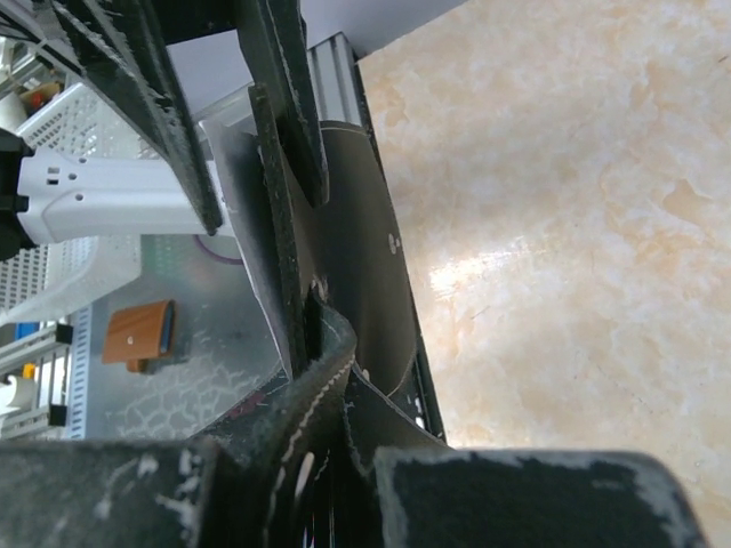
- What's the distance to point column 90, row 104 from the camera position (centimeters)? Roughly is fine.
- 73 centimeters
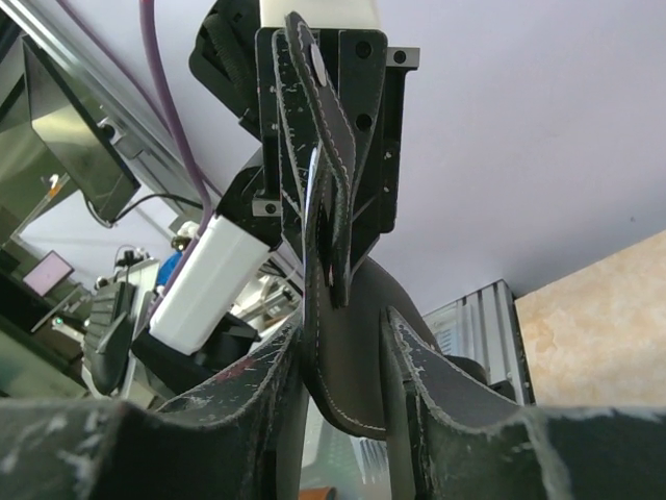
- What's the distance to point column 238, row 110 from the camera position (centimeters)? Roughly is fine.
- 31 centimeters
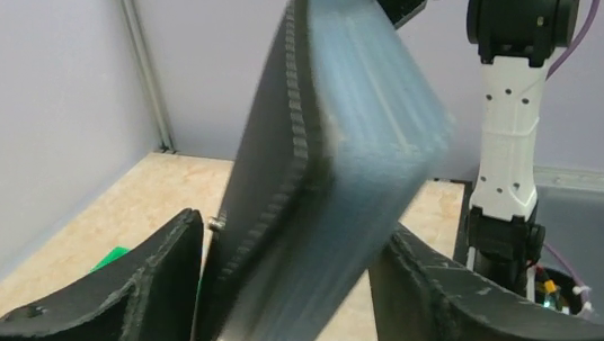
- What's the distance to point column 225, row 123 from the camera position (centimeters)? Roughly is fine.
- 111 centimeters
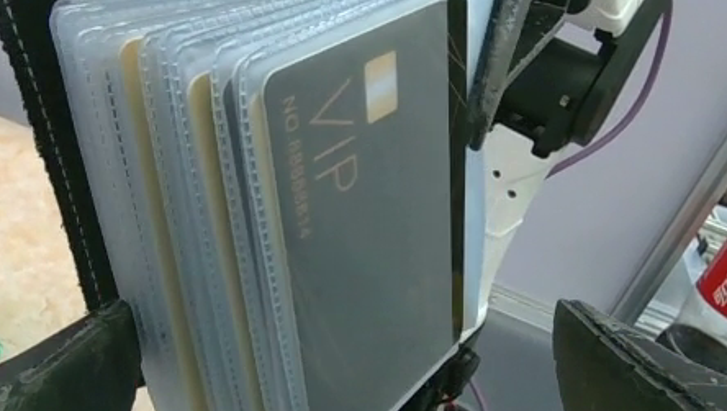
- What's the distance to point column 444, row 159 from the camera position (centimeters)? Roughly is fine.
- 15 centimeters
